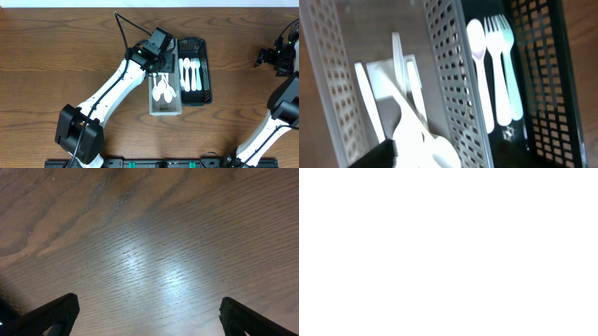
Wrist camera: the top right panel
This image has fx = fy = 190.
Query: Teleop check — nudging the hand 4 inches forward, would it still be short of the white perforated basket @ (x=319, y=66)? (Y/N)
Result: N
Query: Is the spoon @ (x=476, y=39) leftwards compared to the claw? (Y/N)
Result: N
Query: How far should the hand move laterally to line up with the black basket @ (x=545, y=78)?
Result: 5.1 inches right
